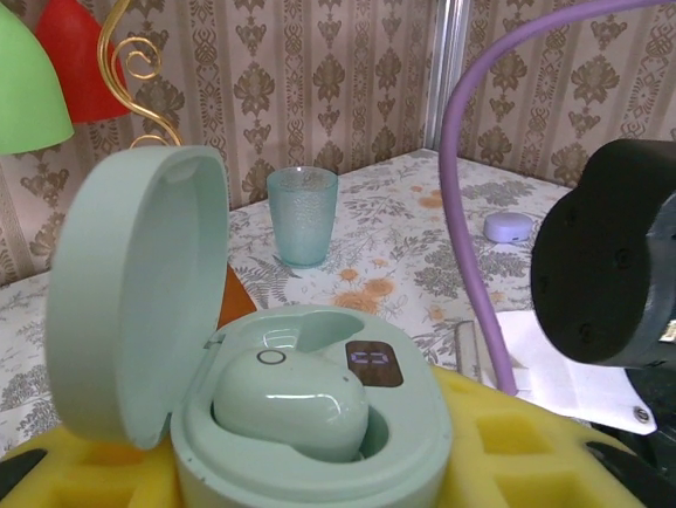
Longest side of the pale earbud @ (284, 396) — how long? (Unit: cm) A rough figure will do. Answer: 2
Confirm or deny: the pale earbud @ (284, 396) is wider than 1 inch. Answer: Nope
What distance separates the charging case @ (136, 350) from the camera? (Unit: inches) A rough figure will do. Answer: 2
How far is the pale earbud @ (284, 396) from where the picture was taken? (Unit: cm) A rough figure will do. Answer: 6
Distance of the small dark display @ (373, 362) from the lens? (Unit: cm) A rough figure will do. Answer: 8
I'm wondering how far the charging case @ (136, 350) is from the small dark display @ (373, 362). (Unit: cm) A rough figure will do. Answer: 4
